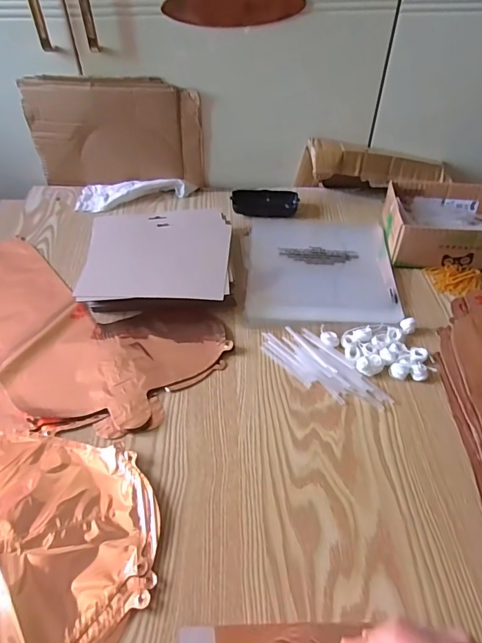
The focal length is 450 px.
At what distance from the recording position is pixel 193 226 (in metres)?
0.666

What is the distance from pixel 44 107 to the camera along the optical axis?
27.82 inches

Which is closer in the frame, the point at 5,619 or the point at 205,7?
the point at 5,619

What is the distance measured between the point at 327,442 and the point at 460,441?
13.8 cm

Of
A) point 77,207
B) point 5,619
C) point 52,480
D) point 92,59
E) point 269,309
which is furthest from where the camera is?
point 77,207

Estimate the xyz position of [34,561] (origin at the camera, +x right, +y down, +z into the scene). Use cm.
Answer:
(-18.0, 20.8, 38.6)

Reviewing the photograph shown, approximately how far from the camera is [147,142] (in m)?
0.747

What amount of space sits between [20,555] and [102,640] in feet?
0.339

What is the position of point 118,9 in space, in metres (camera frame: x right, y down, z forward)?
(-0.170, -0.436, 0.618)

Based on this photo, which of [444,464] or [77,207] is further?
[77,207]

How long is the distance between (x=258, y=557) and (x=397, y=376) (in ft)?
0.834

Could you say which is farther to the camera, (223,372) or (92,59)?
(92,59)

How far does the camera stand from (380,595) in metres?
0.375

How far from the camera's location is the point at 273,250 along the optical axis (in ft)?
2.232

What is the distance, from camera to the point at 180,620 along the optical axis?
0.362 metres

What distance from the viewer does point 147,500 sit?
42.1 cm

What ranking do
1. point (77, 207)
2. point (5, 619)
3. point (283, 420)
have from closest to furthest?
point (5, 619) < point (283, 420) < point (77, 207)

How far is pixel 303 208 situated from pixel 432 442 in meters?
0.439

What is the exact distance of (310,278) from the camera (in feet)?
2.084

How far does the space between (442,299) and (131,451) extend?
17.82 inches

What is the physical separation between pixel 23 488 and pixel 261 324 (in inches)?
12.71

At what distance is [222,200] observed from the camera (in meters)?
0.777

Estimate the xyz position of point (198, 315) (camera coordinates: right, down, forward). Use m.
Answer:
(-0.057, -0.008, 0.591)
